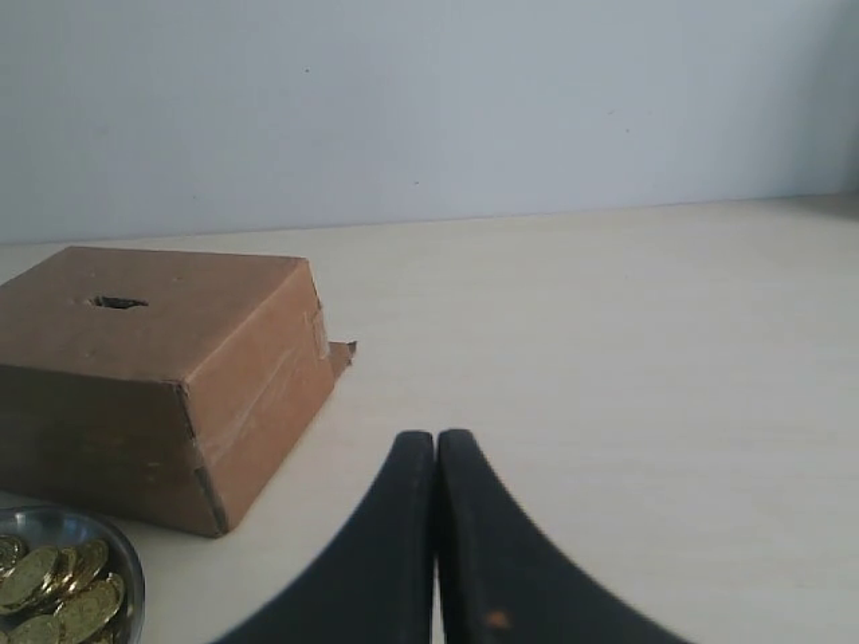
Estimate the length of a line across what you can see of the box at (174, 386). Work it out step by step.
Actual size ≈ 16.8 cm
Edge pixels: (167, 526), (181, 252)
Apparent size = √((181 − 167)² + (526 − 252)²) = 274 px
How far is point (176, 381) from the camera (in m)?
0.312
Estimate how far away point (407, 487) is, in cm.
9.4
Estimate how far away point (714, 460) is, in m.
0.370
